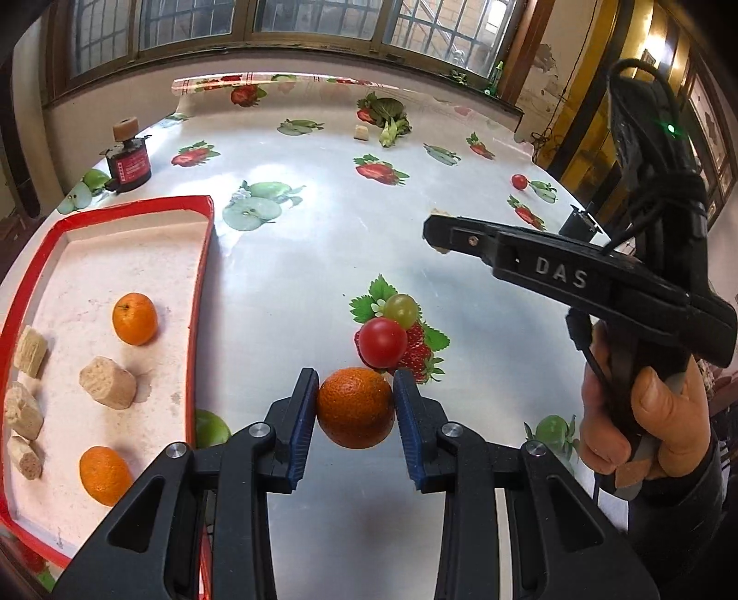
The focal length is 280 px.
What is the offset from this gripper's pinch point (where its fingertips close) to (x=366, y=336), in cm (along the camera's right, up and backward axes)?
(0.8, 1.4, -4.9)

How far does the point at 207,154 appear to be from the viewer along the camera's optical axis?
0.324 meters

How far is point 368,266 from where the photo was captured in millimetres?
245

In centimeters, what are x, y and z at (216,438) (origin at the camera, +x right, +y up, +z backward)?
(-8.1, -7.9, -13.9)

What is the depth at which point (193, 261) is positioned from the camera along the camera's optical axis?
209mm

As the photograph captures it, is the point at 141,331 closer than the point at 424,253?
Yes

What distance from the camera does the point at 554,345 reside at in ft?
0.777

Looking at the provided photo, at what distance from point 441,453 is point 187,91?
1.980 feet

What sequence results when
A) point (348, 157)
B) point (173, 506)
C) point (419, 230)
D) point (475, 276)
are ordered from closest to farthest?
point (173, 506) < point (475, 276) < point (419, 230) < point (348, 157)

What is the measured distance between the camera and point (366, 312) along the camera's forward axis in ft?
0.707

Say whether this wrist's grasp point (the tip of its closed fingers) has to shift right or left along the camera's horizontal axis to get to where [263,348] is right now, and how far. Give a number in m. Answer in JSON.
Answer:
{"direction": "left", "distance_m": 0.060}

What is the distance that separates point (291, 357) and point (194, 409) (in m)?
0.072

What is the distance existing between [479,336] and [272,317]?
0.549ft

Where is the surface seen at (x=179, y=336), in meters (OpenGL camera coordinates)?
(-0.122, -0.023, -0.170)

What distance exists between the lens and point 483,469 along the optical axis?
61mm

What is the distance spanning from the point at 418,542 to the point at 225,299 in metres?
0.211

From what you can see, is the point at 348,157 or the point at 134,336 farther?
the point at 348,157

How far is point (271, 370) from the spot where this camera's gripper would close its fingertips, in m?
0.068

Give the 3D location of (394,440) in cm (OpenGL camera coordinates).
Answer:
(2.4, -8.5, -16.1)

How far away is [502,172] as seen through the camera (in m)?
0.504

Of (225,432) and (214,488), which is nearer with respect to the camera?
(214,488)

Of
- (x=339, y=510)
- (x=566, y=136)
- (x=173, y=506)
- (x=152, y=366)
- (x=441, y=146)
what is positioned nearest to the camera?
(x=173, y=506)

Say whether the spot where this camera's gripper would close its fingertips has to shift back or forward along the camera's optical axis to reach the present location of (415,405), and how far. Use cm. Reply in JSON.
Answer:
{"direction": "back", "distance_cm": 3.7}

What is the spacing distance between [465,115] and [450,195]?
0.348m

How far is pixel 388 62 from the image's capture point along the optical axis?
89.6 cm

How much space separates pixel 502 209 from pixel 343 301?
0.327 m

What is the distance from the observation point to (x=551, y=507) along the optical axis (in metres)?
0.042
